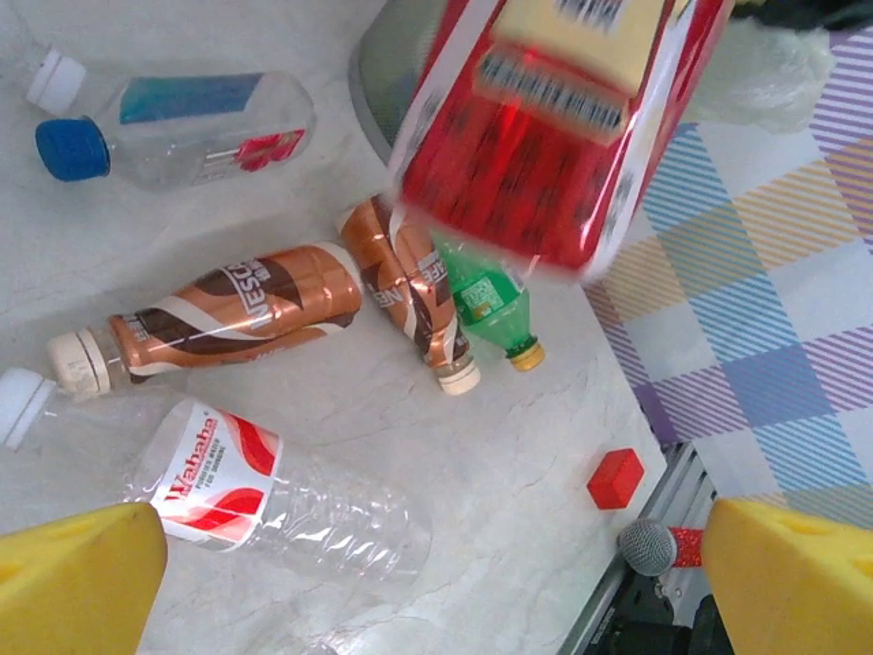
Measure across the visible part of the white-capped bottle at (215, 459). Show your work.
True size ≈ 5.8 cm
Opposite edges: (184, 537), (234, 415)
Apparent size = √((234 - 184)² + (537 - 415)²) = 132 px
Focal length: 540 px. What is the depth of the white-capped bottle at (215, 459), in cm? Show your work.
Depth = focal length × true size / apparent size = 540 × 5.8 / 132 = 23.7 cm
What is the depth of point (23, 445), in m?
0.22
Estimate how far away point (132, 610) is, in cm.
8.5
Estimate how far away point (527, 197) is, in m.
0.13
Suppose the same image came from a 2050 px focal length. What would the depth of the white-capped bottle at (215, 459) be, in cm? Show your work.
Depth = focal length × true size / apparent size = 2050 × 5.8 / 132 = 90.1 cm
